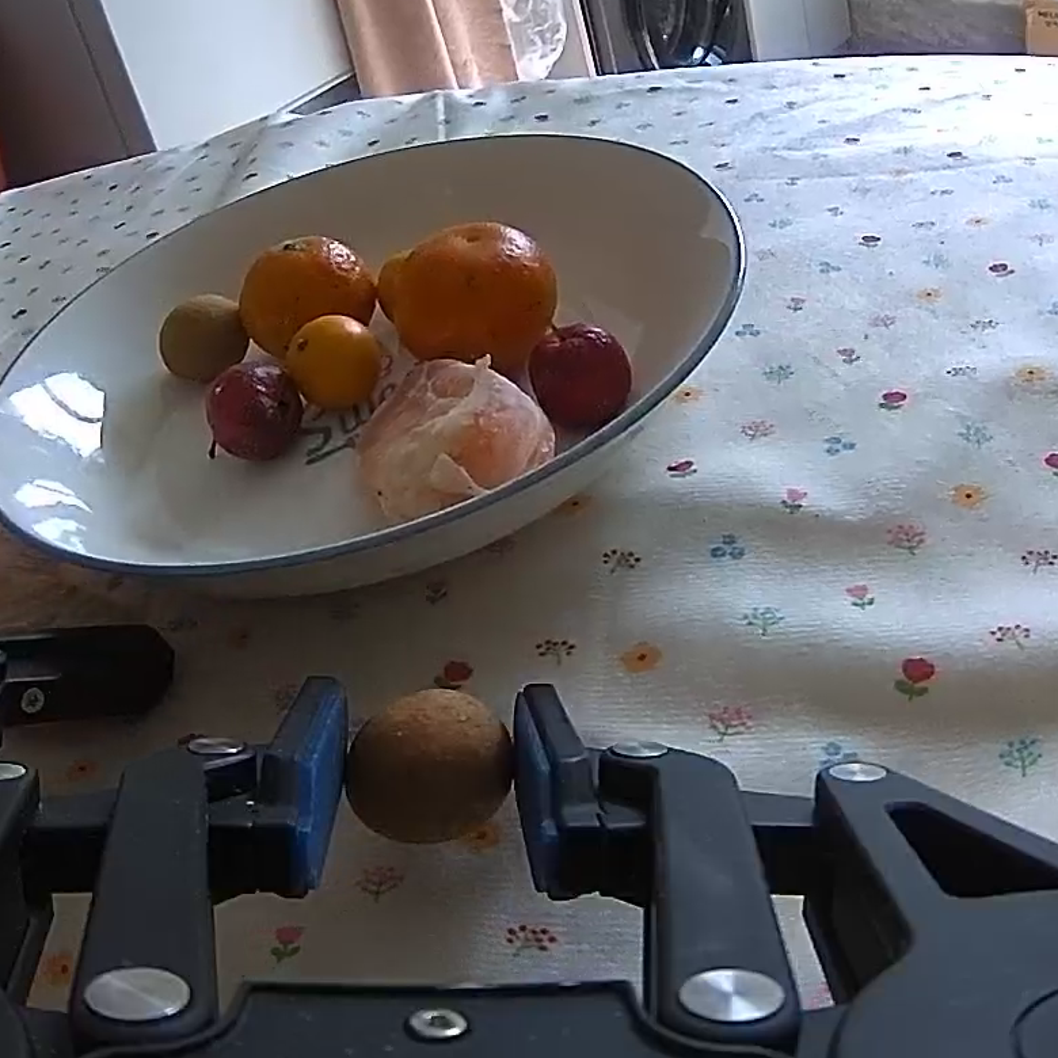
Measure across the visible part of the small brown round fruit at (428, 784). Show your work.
Real size: about 2.0 cm
Endpoints: (428, 689), (428, 843)
Size in pixels = 843 - 689 = 154 px
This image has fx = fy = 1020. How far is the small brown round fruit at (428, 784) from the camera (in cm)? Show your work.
Distance from the camera = focal length * real size / size in pixels = 1020 * 2.0 / 154 = 13.2 cm
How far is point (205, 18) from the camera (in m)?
1.06
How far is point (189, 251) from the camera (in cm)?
33.0
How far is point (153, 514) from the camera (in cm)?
25.8
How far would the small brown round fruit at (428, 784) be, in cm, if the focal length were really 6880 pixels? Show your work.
Distance from the camera = focal length * real size / size in pixels = 6880 * 2.0 / 154 = 89.4 cm
